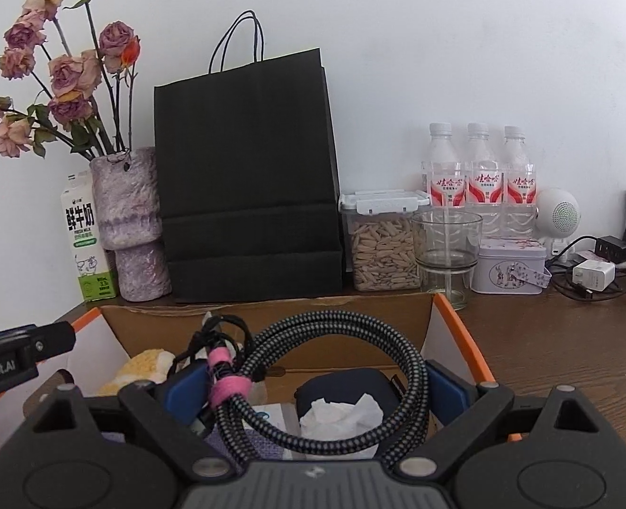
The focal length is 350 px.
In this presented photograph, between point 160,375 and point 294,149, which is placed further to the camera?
point 294,149

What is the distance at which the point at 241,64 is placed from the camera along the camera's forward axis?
1.668 ft

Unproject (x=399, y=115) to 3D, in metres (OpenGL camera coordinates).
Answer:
(0.134, 0.219, -0.511)

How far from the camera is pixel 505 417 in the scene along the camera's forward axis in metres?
0.07

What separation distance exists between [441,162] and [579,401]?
460 millimetres

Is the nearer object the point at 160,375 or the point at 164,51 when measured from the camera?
the point at 160,375

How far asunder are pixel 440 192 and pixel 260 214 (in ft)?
0.83

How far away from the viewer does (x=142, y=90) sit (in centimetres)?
54.3

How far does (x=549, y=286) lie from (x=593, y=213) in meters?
0.23

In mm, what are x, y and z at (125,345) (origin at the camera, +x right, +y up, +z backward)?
(-199, -93, -326)

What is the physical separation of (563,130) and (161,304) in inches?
28.98

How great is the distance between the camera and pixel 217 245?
18.98 inches

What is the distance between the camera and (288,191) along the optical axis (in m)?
0.45

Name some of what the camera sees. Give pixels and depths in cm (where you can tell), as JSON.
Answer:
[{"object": "coiled braided cable", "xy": [329, 331]}, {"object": "white tissue", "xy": [343, 412]}, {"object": "seed jar", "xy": [381, 241], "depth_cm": 45.5}, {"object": "box", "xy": [462, 341], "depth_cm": 20.1}, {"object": "glass", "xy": [446, 246]}]

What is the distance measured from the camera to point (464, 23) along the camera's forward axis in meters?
0.45

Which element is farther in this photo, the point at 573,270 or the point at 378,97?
the point at 378,97

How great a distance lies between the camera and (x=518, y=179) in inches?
18.23

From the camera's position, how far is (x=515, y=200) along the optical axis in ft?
1.54
